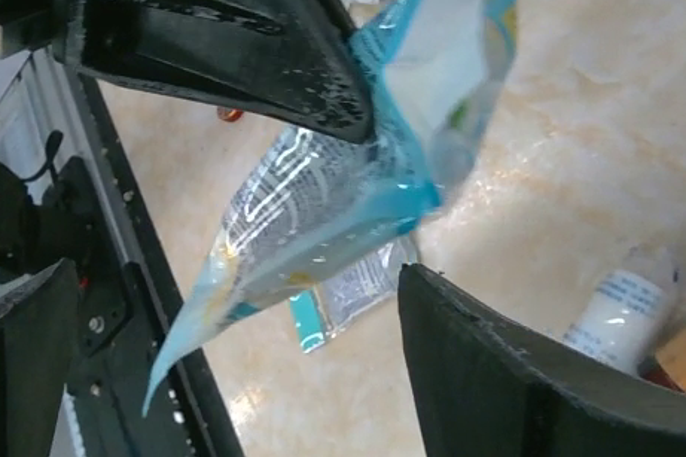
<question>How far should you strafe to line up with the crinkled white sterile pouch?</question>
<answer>right: 2.4 cm</answer>
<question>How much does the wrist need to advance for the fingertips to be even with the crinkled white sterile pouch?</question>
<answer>2.3 cm</answer>
